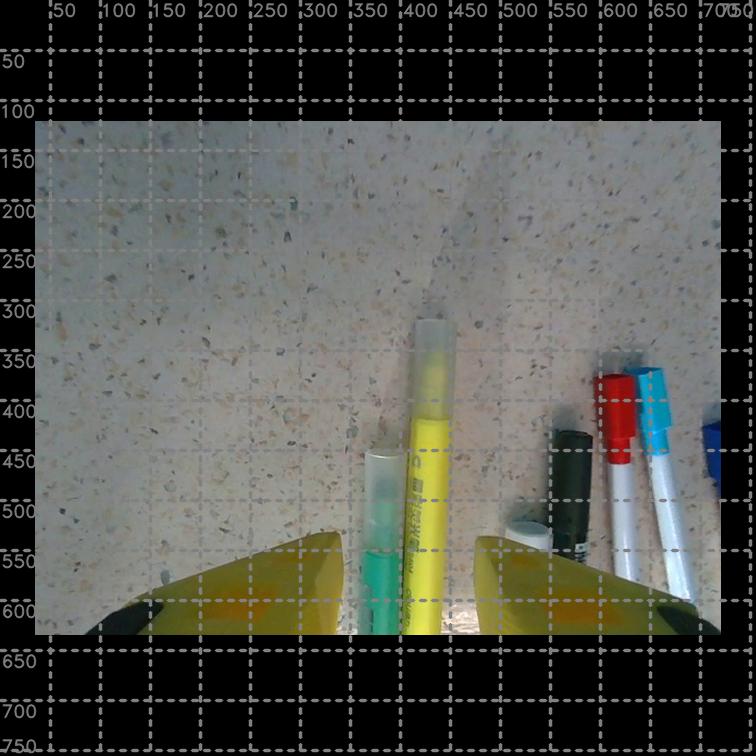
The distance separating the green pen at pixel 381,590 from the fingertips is 8 centimeters.
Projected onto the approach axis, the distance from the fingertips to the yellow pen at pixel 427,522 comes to 5 centimeters.
